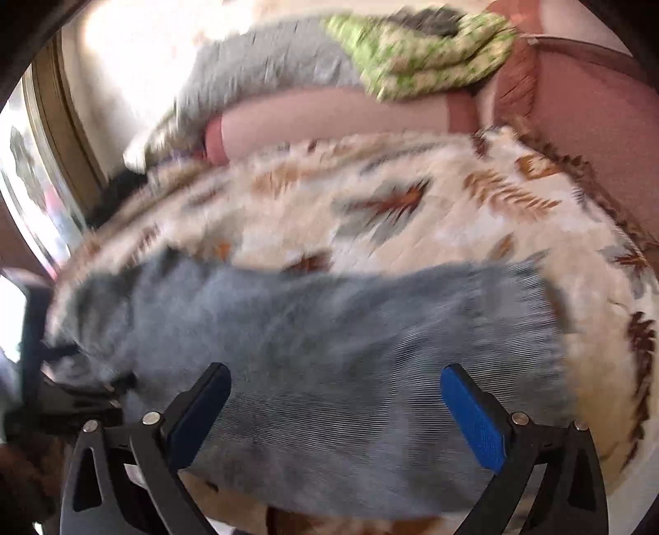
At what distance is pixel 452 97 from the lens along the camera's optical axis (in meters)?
0.46

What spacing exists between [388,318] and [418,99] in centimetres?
60.7

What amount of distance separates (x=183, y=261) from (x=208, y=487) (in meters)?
0.26

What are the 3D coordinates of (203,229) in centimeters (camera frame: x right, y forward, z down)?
(-21.0, 36.2, -9.9)

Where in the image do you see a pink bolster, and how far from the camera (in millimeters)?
[330,119], 546 millimeters

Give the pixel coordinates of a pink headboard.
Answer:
(597, 124)

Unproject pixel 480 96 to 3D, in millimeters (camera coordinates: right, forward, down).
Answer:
(406, 454, -539)

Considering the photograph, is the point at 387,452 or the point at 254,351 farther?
the point at 254,351

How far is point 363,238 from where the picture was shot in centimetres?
26.6

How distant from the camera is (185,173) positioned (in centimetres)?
61.0

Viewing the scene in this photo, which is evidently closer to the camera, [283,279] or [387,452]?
[387,452]

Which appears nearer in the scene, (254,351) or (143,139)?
(254,351)

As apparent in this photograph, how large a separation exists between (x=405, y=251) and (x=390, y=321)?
9.5cm

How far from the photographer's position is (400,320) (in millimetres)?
168

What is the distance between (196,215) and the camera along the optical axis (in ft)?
1.33

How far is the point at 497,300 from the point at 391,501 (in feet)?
0.49

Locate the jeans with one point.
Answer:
(330,329)

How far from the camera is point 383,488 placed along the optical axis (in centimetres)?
10.4

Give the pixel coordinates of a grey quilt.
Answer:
(268,70)

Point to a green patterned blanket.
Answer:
[420,54]

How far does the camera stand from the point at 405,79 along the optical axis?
15.79 inches

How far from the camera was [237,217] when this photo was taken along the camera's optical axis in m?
0.36
